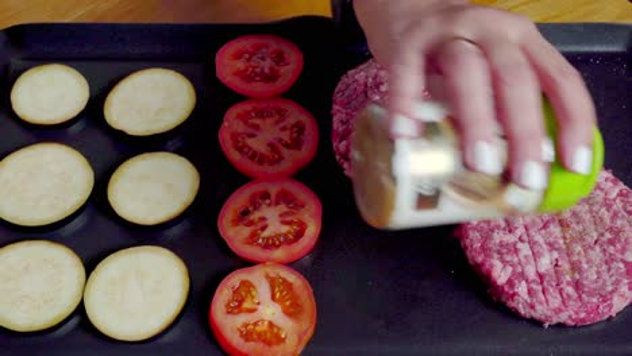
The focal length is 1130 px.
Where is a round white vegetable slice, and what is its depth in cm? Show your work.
Position in the image: (137, 293)
Endpoints: (89, 318), (185, 266)
Apparent span = sqrt((185 - 89)^2 + (318 - 266)^2) = 109 px
Real span ≈ 7.3 cm
Depth = focal length * real span / apparent span = 1130 * 7.3 / 109 = 75.7 cm
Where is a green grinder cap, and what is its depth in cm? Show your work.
Position in the image: (569, 180)
Endpoints: (550, 104), (566, 208)
Apparent span = sqrt((566 - 550)^2 + (208 - 104)^2) = 105 px
Real span ≈ 5.8 cm
Depth = focal length * real span / apparent span = 1130 * 5.8 / 105 = 62.4 cm
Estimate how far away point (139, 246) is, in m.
0.789
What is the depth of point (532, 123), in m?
0.605
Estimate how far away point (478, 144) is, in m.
0.599
